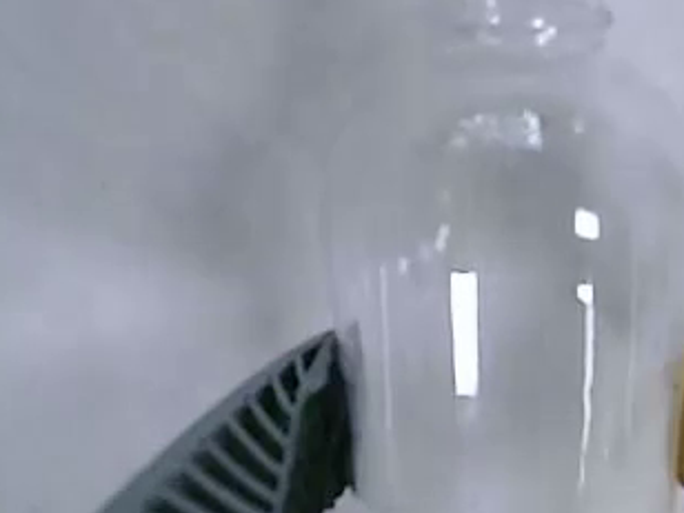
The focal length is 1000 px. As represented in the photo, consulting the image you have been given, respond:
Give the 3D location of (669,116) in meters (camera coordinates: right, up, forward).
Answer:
(0.042, 0.018, 0.125)

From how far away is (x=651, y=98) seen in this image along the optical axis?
0.125 m

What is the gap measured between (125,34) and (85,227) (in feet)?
0.089

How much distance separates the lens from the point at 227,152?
0.136 metres

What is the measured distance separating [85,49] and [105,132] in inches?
0.43

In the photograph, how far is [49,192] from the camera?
139 mm

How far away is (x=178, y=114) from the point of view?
13.4 centimetres

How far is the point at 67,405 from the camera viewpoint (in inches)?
5.88

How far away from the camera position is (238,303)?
14.2 cm

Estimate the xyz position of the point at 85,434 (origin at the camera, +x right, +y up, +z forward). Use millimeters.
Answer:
(-36, -25, 151)

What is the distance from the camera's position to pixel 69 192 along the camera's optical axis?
0.139m

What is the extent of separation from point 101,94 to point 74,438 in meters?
0.050

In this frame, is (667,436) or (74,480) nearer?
(667,436)

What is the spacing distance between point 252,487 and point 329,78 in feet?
0.174

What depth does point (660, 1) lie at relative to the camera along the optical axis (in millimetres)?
122

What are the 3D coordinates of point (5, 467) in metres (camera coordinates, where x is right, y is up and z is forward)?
(-0.048, -0.030, 0.154)

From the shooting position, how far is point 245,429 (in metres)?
0.111
